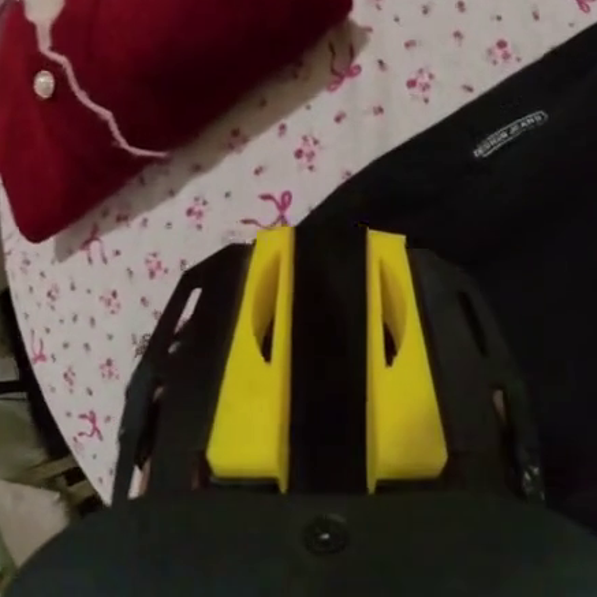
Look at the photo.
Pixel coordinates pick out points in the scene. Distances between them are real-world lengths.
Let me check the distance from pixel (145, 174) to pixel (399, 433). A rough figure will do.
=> 21 centimetres
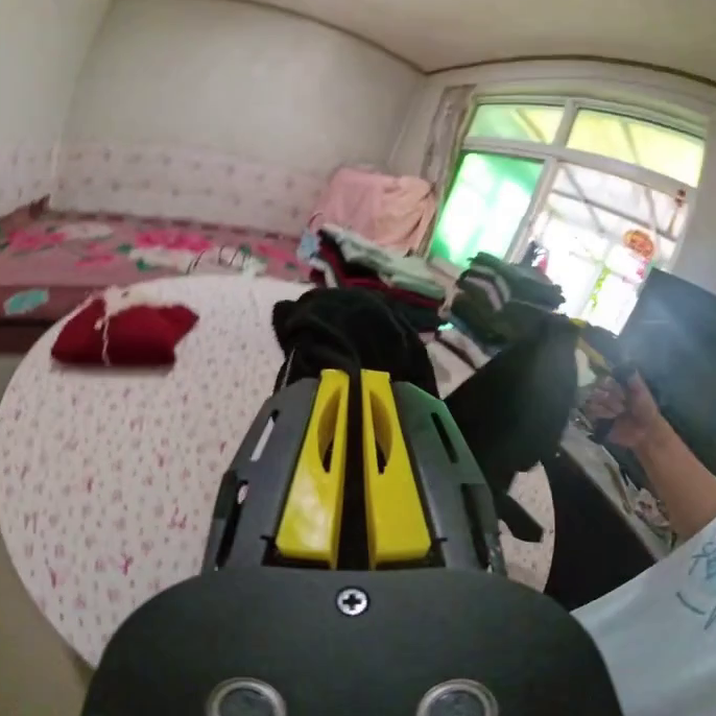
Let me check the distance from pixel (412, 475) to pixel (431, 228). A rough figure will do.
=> 224 centimetres
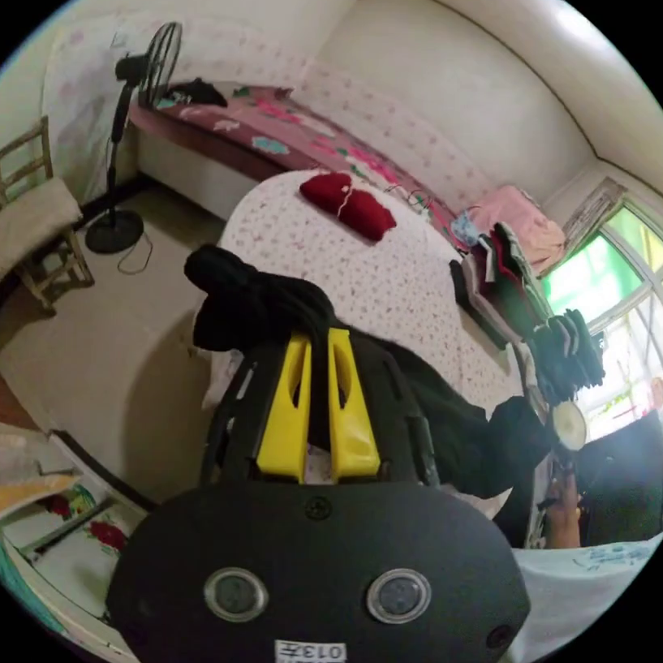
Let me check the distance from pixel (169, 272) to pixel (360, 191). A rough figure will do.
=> 102 centimetres
